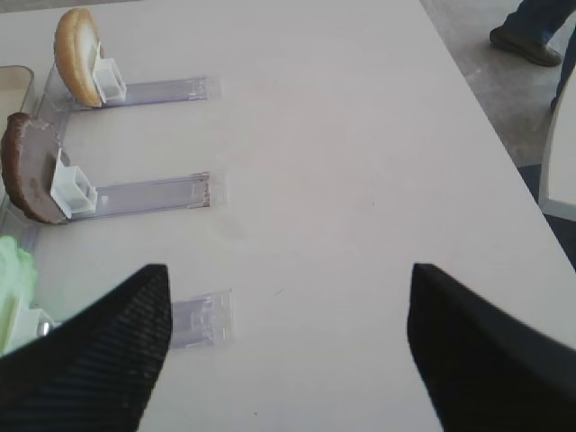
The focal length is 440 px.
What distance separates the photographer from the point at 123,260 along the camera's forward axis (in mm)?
364

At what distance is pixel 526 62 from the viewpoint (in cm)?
184.3

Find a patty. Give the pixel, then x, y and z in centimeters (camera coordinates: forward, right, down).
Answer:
(28, 175), at (32.8, -19.4, -1.9)

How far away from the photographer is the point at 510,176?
16.08 inches

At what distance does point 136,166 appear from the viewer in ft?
1.40

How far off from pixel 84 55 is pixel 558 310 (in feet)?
1.50

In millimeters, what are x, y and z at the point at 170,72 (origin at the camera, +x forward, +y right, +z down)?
(513, -140, -151)

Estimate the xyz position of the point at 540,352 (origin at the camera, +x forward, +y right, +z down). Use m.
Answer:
(0.075, 0.042, 0.026)

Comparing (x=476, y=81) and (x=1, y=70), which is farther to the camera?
(x=476, y=81)

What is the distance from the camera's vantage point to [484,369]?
0.08 metres

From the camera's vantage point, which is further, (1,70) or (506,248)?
(1,70)

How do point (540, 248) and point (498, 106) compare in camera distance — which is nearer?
point (540, 248)

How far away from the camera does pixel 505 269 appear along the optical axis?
0.35 metres

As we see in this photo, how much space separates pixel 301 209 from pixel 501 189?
7.16 inches

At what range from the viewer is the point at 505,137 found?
1.57 m

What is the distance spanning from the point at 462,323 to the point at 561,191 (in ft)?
1.55

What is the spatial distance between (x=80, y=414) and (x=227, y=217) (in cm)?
31.6

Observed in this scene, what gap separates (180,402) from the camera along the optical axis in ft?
0.97
